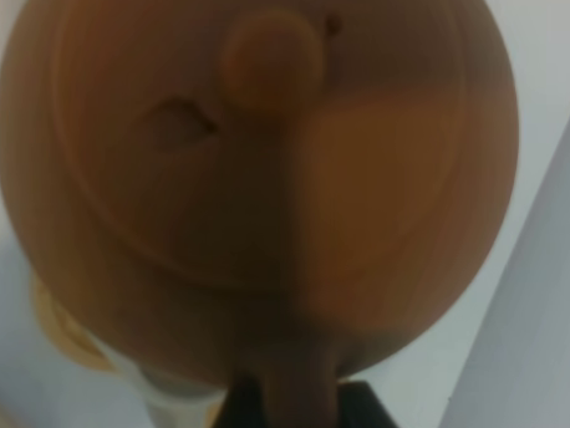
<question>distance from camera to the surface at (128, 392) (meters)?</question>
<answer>Around 0.252 meters.</answer>
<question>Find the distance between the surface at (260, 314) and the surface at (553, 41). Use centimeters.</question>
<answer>Around 24.4 centimeters.</answer>
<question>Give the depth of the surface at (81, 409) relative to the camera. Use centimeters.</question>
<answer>Around 24.2 centimeters.</answer>
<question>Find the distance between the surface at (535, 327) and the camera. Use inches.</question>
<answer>Around 15.4 inches.</answer>
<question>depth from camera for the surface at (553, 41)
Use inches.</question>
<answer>Around 12.3 inches.</answer>
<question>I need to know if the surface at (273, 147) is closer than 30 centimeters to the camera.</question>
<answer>Yes.</answer>
